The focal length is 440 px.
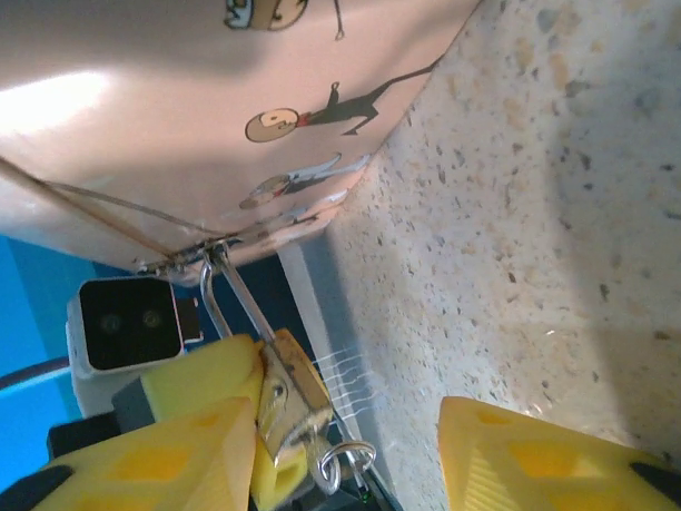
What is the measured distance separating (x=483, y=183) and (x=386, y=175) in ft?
0.160

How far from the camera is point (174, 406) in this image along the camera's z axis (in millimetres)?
126

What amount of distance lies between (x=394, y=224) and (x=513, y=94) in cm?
7.2

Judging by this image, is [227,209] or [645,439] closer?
[645,439]

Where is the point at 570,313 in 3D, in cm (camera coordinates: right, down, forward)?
(3.7, 0.9, 7.0)

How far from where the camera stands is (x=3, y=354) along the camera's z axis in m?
0.693

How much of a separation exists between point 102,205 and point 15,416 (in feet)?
2.691

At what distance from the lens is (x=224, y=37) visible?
0.055 metres

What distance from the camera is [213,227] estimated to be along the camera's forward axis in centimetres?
14.5

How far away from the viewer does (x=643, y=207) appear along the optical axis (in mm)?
51

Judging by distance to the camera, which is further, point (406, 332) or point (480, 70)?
point (406, 332)

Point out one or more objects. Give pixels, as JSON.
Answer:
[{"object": "key", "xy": [343, 462]}]

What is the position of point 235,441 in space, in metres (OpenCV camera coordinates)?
(-0.019, 0.034, 0.079)

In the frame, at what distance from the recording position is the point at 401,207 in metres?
0.125

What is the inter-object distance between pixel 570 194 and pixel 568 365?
0.105 feet

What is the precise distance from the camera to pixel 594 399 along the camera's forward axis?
72 mm

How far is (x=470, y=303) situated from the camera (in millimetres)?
104

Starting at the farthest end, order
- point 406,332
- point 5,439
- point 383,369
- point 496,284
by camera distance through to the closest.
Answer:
1. point 5,439
2. point 383,369
3. point 406,332
4. point 496,284
